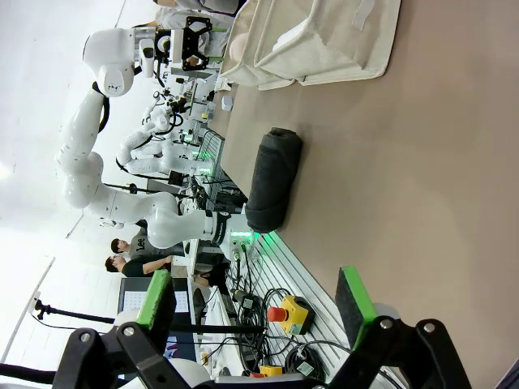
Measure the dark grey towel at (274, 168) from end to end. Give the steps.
Actual size ~ 20.7 cm
Edges: (260, 233), (284, 130)
Apparent size = sqrt((284 - 260)**2 + (233 - 130)**2) = 106 px
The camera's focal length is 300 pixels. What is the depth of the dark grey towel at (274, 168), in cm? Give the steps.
Distance from the camera = focal length * actual size / apparent size = 300 * 20.7 / 106 = 58.6 cm
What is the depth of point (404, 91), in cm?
32.9
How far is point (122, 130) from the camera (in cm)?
474.7
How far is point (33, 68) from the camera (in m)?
3.56
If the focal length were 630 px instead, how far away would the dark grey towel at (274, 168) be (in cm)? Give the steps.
Distance from the camera = focal length * actual size / apparent size = 630 * 20.7 / 106 = 123.0 cm
